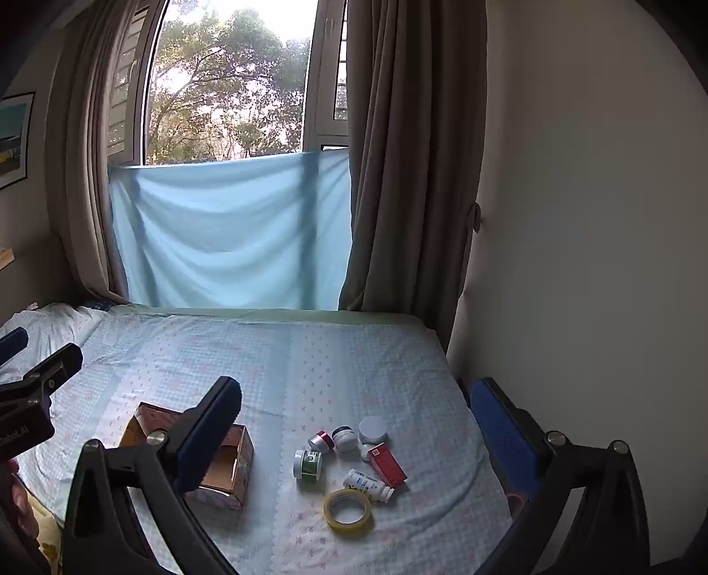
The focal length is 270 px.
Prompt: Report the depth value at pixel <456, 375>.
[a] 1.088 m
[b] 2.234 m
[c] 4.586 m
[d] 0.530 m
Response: [a]

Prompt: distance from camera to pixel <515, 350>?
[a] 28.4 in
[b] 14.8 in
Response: [a]

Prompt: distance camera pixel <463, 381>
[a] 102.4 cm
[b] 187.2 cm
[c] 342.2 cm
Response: [a]

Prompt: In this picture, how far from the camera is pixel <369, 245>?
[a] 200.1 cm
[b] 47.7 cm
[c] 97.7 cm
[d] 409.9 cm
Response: [c]

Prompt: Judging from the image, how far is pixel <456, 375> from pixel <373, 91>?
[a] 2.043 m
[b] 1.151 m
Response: [b]

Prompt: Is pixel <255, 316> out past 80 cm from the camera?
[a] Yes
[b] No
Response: [a]

